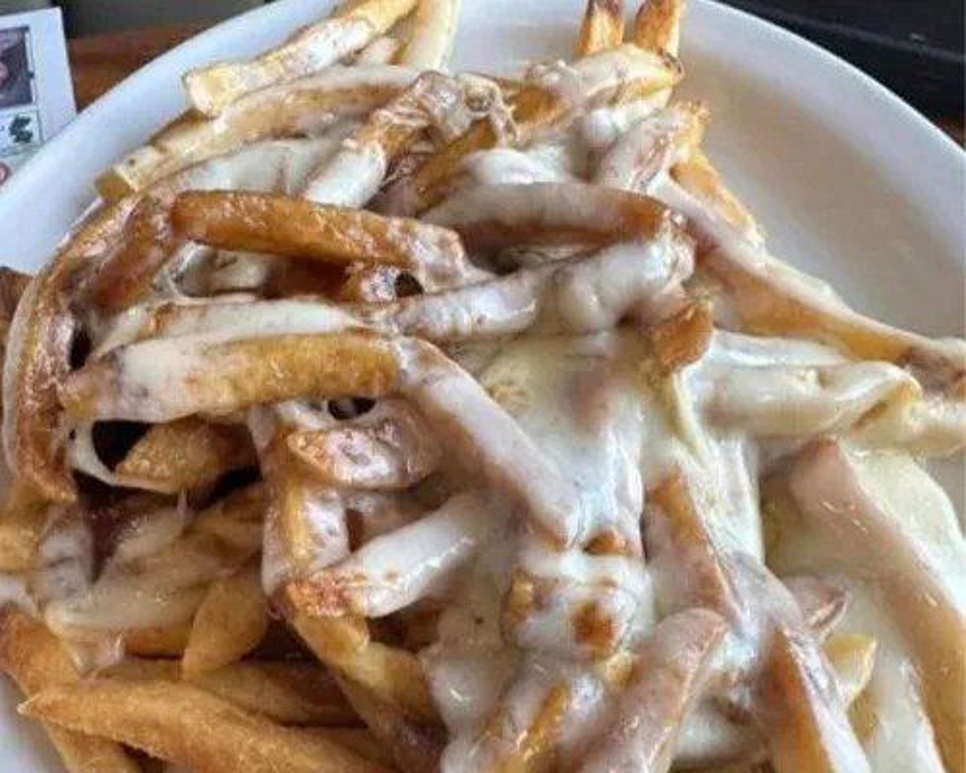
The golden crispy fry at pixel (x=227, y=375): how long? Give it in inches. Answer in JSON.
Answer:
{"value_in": 3.0}
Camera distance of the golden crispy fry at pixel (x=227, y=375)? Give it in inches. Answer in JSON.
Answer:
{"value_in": 23.0}
